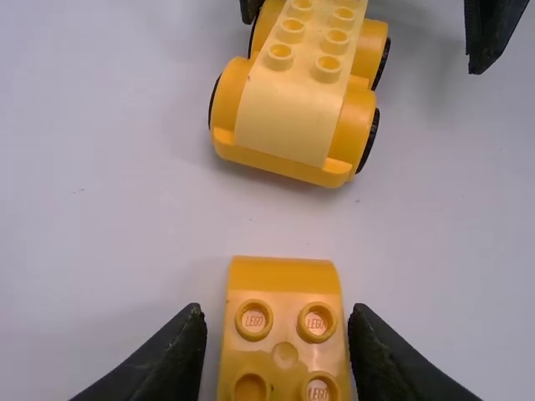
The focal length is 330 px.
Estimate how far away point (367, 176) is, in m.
0.137
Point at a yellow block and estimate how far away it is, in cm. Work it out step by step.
Position in the image: (285, 350)
Edge pixels: (225, 328), (344, 328)
Size in pixels = 344 - 225 = 119 px
Actual size ~ 3.1 cm
Depth = focal length * actual size / size in pixels = 330 * 3.1 / 119 = 8.6 cm
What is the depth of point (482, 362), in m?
0.103
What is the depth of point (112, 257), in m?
0.110
